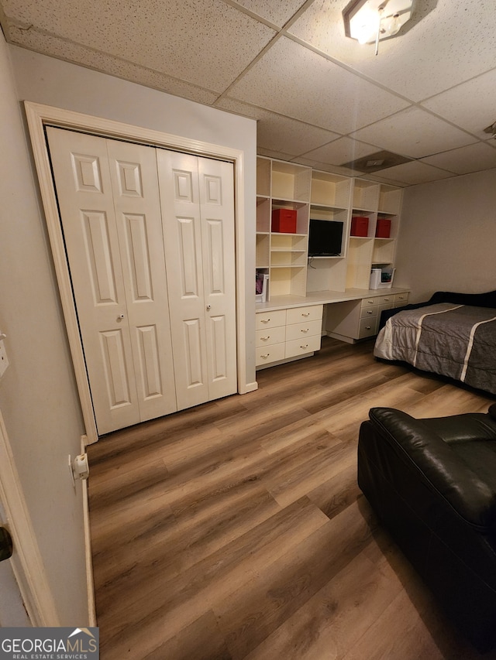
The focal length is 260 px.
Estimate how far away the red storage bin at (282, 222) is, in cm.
307.0
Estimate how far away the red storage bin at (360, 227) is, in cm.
388.9
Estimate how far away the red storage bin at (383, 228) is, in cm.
428.9
